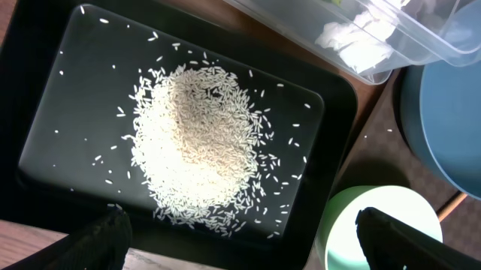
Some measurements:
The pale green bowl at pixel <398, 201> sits 8 in from the gripper's fingertips.
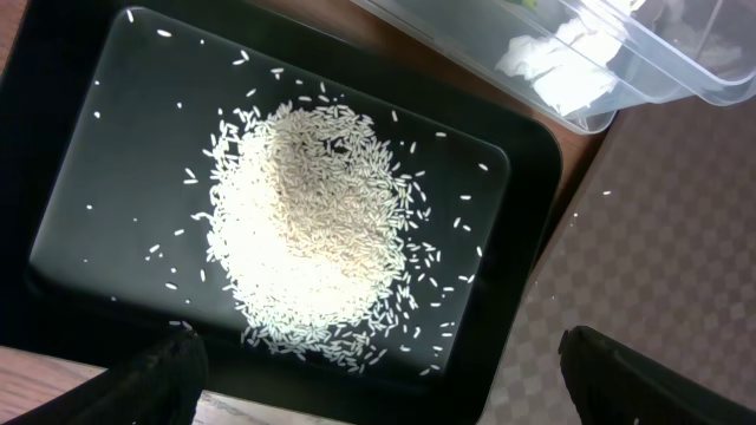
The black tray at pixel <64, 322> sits 8 in from the gripper's fingertips.
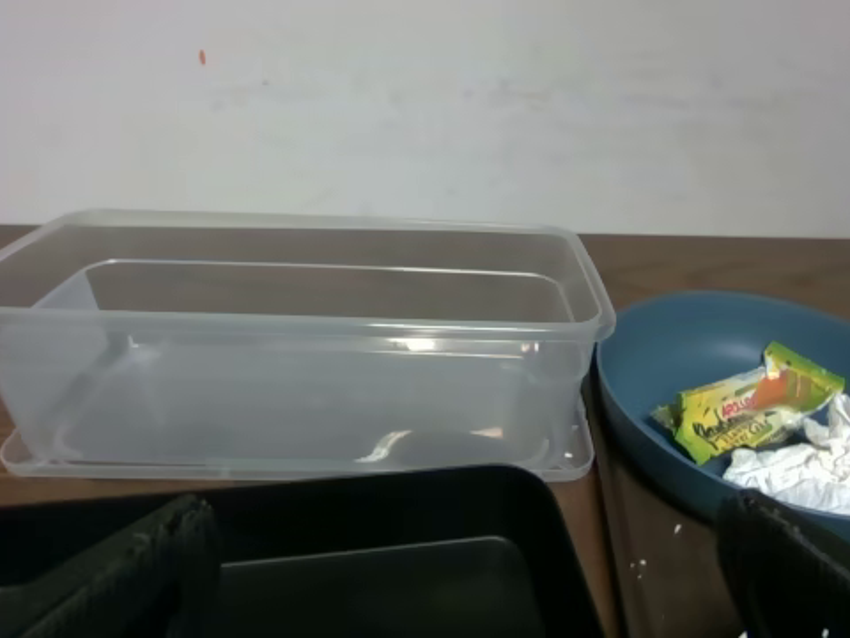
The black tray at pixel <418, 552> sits 8 in from the gripper's fingertips.
